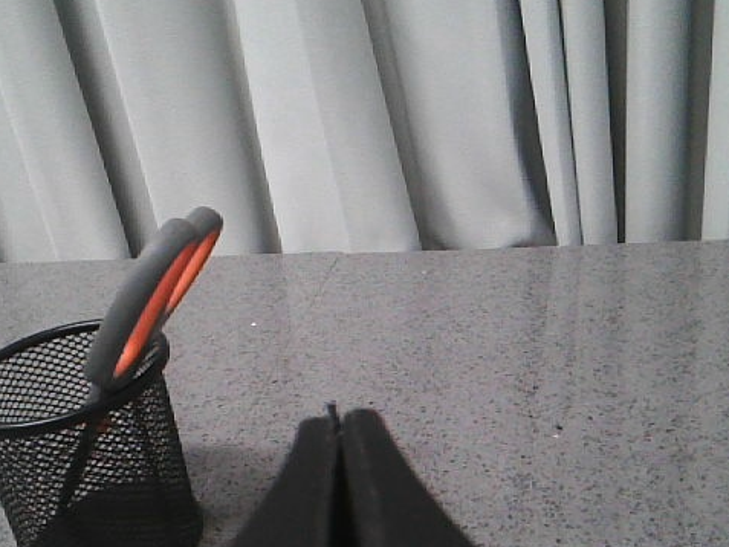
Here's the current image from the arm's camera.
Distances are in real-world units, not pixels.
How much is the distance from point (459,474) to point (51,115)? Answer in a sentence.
Point (51,115) lies at a distance from point (459,474) of about 50.3 centimeters.
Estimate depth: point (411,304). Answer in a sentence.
From the viewpoint of this photo, point (411,304) is 55.6 centimeters away.
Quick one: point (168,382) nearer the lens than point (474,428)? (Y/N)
N
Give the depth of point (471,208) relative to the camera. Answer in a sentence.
Looking through the camera, point (471,208) is about 67.6 centimeters away.
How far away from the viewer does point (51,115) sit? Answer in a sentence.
The camera's distance to point (51,115) comes out to 66.9 centimeters.
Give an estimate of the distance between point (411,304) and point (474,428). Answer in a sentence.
The straight-line distance between point (411,304) and point (474,428) is 16.1 centimeters.
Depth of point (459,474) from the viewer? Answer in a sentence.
Point (459,474) sits 37.6 centimeters from the camera.
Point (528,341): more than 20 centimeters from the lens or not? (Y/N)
Y
